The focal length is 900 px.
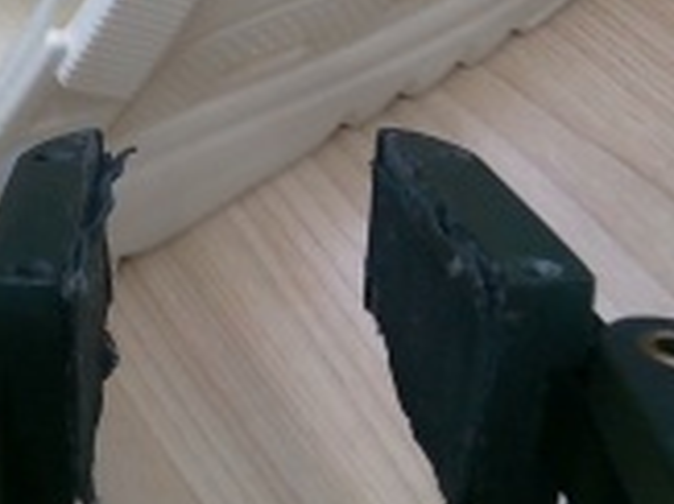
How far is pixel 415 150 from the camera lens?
10.0 cm

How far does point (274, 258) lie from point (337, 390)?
32 mm

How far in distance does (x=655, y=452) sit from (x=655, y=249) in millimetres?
138

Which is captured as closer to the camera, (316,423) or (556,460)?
(556,460)

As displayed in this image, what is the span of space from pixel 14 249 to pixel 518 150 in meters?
0.151

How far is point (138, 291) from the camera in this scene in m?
0.205

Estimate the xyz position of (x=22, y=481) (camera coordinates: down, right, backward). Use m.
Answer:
(0.020, -0.027, -0.077)

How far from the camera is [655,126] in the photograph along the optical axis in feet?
0.685

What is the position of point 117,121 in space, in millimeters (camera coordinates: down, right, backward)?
(-25, -42, -166)

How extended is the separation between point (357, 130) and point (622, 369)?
14.7 cm

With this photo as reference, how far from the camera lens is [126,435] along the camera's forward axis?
192mm

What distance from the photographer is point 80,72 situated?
14.1 cm

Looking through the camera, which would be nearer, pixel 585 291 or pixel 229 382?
pixel 585 291

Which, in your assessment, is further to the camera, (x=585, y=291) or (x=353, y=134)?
(x=353, y=134)

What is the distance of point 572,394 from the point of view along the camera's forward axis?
0.265 ft

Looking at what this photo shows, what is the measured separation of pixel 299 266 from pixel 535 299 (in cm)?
12.9

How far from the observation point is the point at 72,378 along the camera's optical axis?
2.96 inches

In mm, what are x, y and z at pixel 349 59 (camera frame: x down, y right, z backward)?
(-42, 2, -195)

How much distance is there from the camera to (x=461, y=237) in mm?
84

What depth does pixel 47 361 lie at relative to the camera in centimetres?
7.4

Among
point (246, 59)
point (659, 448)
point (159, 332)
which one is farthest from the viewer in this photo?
point (159, 332)

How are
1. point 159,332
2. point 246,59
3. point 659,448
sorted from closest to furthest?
point 659,448
point 246,59
point 159,332
